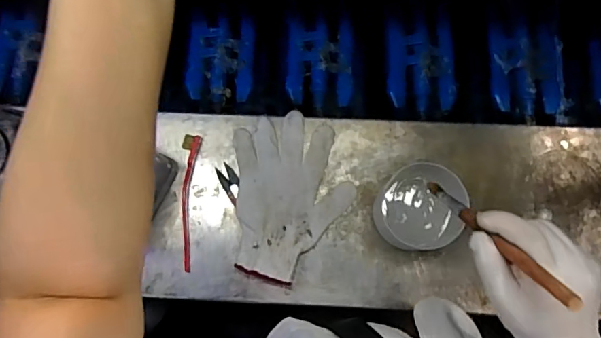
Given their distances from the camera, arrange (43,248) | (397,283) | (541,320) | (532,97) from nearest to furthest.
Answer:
(43,248), (541,320), (397,283), (532,97)

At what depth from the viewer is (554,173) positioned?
1.941 ft

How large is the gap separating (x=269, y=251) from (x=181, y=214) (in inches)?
4.81

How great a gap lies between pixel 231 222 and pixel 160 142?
0.450 ft

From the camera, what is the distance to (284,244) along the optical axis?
1.855ft

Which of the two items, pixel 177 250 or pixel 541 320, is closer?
pixel 541 320

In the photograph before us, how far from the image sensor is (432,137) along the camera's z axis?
60.1cm

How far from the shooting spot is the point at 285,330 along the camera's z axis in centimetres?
48.2

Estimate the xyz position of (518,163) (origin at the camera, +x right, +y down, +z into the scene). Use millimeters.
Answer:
(273, -6, 591)

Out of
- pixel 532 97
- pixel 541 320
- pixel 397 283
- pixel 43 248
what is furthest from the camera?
pixel 532 97

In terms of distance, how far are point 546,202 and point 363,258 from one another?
0.238 m

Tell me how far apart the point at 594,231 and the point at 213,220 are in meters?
0.470

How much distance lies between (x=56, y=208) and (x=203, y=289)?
0.362 meters

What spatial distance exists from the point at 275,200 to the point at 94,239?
13.04 inches

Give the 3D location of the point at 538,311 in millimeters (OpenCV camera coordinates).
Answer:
(173, 104, 343)

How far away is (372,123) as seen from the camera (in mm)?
610

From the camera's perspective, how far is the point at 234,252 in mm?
584

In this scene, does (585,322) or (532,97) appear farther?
(532,97)

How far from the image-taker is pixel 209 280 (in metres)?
0.577

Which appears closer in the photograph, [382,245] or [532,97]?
[382,245]

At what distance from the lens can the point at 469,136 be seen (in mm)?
598

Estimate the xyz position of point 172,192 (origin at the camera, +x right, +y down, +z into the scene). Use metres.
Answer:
(-0.160, 0.029, 0.589)

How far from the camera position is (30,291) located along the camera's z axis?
0.246 metres
